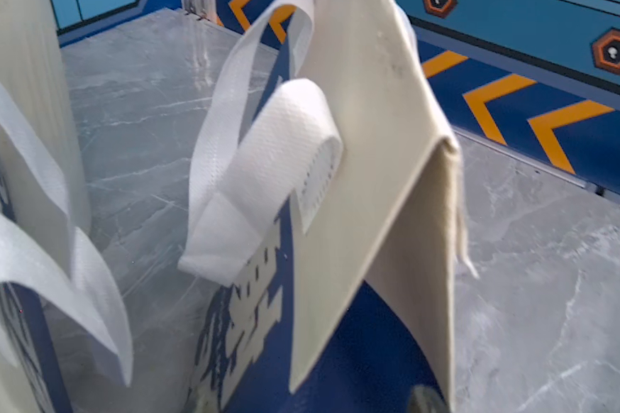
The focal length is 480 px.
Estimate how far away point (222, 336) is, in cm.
21.6
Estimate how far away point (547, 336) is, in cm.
35.8
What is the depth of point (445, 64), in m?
0.608
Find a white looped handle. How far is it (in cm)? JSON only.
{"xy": [247, 172], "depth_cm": 16.1}
